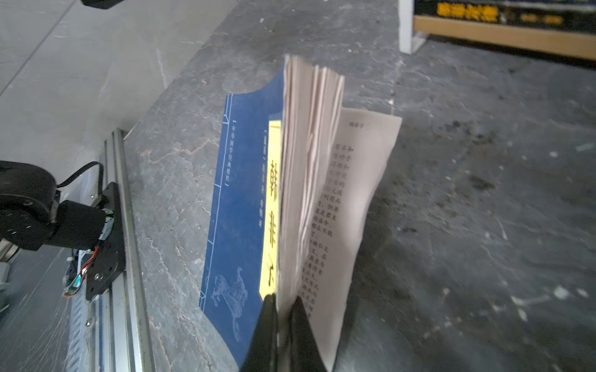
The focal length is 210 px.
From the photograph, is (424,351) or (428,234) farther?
(428,234)

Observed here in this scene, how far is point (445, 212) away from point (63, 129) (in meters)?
0.742

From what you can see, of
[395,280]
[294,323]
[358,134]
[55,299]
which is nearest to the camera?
[294,323]

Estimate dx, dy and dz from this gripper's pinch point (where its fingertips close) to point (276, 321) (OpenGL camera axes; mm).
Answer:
(-2, 6, 21)

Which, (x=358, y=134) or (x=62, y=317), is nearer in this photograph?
(x=358, y=134)

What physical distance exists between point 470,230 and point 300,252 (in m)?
0.122

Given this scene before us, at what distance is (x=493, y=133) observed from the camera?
0.146 metres

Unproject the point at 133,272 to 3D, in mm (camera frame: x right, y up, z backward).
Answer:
(-203, -108, -283)

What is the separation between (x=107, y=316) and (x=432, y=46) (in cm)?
47.0

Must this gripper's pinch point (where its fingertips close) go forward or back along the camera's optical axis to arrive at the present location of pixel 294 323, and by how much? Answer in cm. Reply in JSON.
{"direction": "back", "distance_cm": 2.1}

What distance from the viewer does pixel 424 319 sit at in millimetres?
127

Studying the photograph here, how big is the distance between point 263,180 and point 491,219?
144 millimetres

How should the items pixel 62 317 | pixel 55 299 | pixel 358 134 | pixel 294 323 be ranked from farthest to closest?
pixel 55 299 → pixel 62 317 → pixel 358 134 → pixel 294 323

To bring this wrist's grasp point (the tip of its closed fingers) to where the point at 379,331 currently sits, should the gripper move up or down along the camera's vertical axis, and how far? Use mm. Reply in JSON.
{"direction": "down", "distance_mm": 38}

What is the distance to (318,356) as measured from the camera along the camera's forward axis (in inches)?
2.39

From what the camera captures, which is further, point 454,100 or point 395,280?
point 454,100

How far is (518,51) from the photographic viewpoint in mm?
158

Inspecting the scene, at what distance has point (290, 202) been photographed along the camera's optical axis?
80 mm

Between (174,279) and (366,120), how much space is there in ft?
0.827

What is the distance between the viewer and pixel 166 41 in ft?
1.662

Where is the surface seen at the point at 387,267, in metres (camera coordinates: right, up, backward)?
(0.072, -0.053, -0.146)

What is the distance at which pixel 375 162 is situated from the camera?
119 millimetres

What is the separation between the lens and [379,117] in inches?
4.64

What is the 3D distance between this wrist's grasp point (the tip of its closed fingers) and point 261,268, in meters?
0.040

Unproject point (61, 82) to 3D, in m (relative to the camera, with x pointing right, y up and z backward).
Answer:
(-0.485, 0.214, -0.455)

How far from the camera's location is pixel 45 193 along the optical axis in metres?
0.276

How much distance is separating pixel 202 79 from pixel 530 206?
0.470 metres
